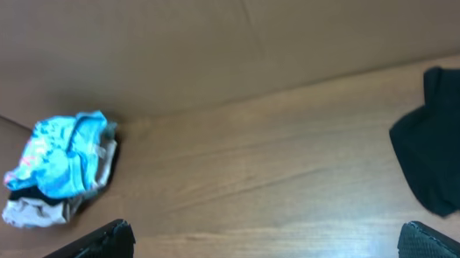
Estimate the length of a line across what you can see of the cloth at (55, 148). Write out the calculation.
Real size: about 21.0 cm
Endpoints: (48, 196), (61, 117)
Size in the image = sqrt((61 - 48)^2 + (196 - 117)^2) = 80 px
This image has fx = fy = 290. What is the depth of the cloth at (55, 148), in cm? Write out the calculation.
Depth = focal length * real size / size in the image = 290 * 21.0 / 80 = 76.1 cm
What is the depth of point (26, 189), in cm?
73.1
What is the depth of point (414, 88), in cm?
67.4
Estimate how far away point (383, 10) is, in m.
0.587
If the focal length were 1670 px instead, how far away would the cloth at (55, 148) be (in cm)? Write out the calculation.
Depth = focal length * real size / size in the image = 1670 * 21.0 / 80 = 438.4 cm
